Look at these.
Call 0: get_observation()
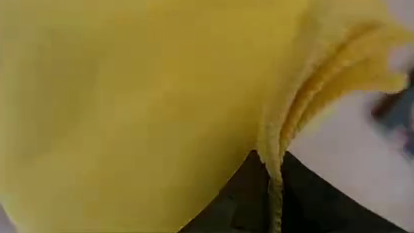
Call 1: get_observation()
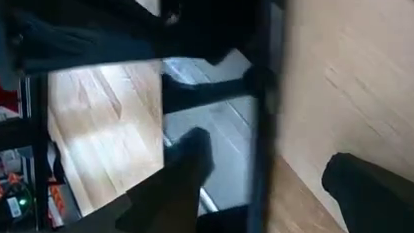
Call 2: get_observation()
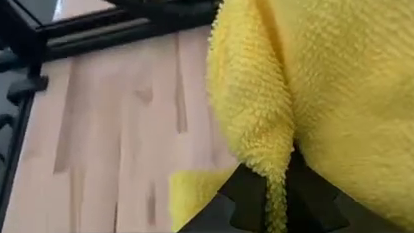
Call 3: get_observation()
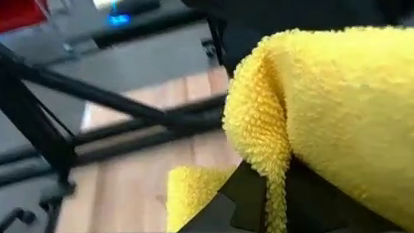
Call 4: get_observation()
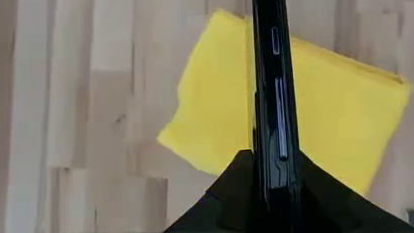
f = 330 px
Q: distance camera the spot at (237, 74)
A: About 302 mm.
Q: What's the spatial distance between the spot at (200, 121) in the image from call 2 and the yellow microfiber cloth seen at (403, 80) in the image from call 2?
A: About 338 mm.
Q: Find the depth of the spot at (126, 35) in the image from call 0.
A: About 119 mm.
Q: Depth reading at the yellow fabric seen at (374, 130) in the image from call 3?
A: About 72 mm.
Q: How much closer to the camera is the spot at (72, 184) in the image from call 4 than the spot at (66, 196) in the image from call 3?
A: 210 mm.
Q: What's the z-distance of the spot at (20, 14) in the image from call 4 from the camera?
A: About 366 mm.
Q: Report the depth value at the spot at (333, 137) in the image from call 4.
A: About 280 mm.
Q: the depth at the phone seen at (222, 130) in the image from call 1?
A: About 135 mm.
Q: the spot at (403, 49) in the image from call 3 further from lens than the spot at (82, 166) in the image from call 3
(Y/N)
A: N.
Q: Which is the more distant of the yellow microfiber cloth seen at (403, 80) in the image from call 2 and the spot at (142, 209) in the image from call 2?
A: The spot at (142, 209) in the image from call 2.
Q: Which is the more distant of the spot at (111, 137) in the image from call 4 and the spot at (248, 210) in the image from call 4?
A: The spot at (111, 137) in the image from call 4.
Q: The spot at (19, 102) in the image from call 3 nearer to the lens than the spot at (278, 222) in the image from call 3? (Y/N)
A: N.
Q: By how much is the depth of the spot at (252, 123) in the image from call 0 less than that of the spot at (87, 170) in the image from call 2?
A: 273 mm.
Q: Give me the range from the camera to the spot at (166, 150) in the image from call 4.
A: About 328 mm.
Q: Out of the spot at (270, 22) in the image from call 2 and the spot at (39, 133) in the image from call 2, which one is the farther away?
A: The spot at (39, 133) in the image from call 2.
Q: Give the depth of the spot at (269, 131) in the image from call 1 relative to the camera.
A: About 116 mm.
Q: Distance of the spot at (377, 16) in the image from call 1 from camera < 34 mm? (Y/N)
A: N.
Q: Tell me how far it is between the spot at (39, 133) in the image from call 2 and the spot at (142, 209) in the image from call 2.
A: About 193 mm.
